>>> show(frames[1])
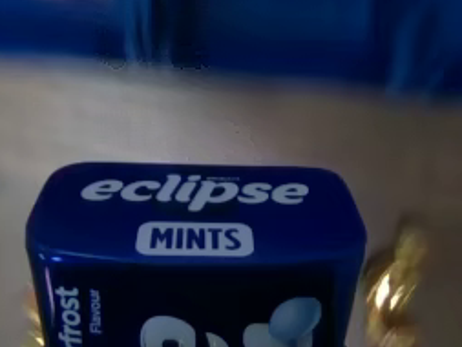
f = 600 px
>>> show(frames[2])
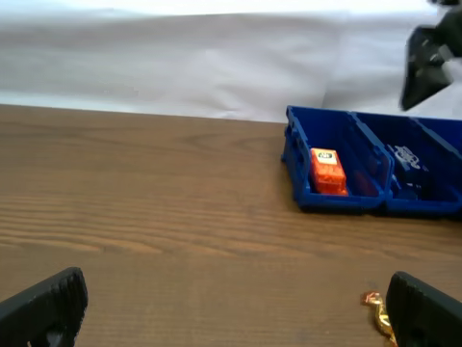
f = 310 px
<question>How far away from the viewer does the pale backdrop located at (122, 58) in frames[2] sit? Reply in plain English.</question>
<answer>I'd say 562 mm.</answer>
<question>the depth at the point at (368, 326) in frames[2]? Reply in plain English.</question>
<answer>The point at (368, 326) in frames[2] sits about 268 mm away.</answer>
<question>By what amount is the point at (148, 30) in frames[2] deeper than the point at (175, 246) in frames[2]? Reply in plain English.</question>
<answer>It's 209 mm deeper.</answer>
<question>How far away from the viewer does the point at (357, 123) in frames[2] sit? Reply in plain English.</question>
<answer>436 mm.</answer>
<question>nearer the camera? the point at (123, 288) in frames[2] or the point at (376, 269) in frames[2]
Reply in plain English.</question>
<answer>The point at (123, 288) in frames[2] sits closer.</answer>
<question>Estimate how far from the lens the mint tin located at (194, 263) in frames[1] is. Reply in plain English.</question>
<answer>I'd estimate 62 mm.</answer>
